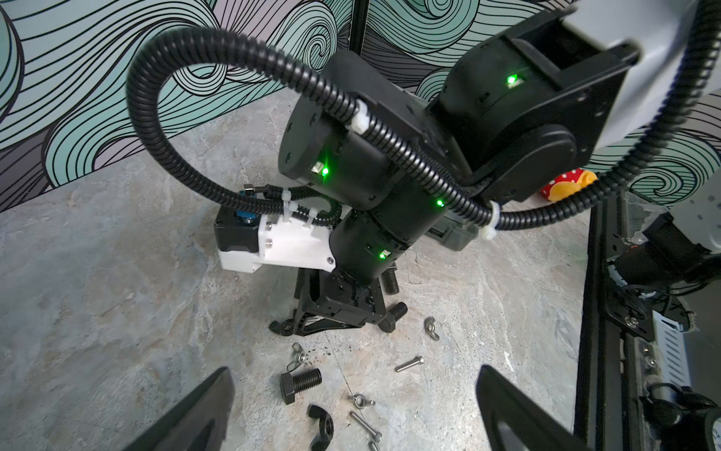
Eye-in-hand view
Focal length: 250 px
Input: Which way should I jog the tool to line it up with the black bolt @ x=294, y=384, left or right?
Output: Left.
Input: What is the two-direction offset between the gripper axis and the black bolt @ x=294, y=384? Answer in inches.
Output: 2.5 inches left, 6.4 inches down.
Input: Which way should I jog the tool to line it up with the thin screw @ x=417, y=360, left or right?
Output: Right.
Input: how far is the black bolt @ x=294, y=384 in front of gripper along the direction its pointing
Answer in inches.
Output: Around 4.0 inches.
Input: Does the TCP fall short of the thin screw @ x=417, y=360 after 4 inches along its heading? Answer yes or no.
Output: Yes.
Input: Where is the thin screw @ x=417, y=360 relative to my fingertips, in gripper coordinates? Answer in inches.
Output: 2.9 inches right, 7.1 inches down, 5.6 inches forward.
